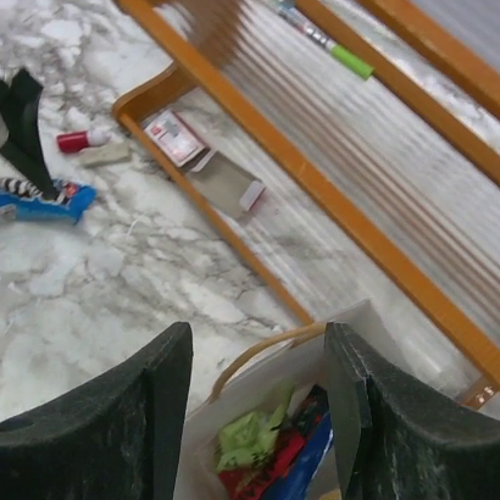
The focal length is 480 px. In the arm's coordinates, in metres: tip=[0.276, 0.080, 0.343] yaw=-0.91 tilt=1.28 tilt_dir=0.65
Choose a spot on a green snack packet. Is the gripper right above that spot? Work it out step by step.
Green snack packet: at (246, 439)
Where the gripper would land: (255, 420)
Gap right in the image ≈ -0.007 m
Gap up in the image ≈ -0.015 m
Image right, in the arm's axes = (cos(yaw), sin(yaw)) = (cos(-0.91), sin(-0.91)) = (0.614, -0.790)
Image up, in the arm's axes = (-sin(yaw), cos(yaw)) = (0.790, 0.614)
Move = gap right * image right + gap up * image up = -0.007 * (0.614, -0.790) + (-0.015) * (0.790, 0.614) = (-0.016, -0.004) m
Target = tip + move = (0.276, 0.080) + (-0.016, -0.004) = (0.260, 0.076) m
Length of the move = sqrt((-0.016)^2 + (-0.004)^2) = 0.016 m
Lined up (within 0.02 m)? 0.016 < 0.02, so yes
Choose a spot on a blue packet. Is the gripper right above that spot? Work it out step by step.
Blue packet: at (14, 196)
Where the gripper would land: (255, 420)
Gap right in the image ≈ -0.249 m
Gap up in the image ≈ 0.225 m
Image right, in the arm's axes = (cos(yaw), sin(yaw)) = (cos(-0.91), sin(-0.91)) = (0.614, -0.790)
Image up, in the arm's axes = (-sin(yaw), cos(yaw)) = (0.790, 0.614)
Move = gap right * image right + gap up * image up = -0.249 * (0.614, -0.790) + 0.225 * (0.790, 0.614) = (0.025, 0.335) m
Target = tip + move = (0.276, 0.080) + (0.025, 0.335) = (0.301, 0.415) m
Length of the move = sqrt(0.025^2 + 0.335^2) = 0.336 m
Lined up (within 0.02 m)? 0.336 >= 0.02, so no
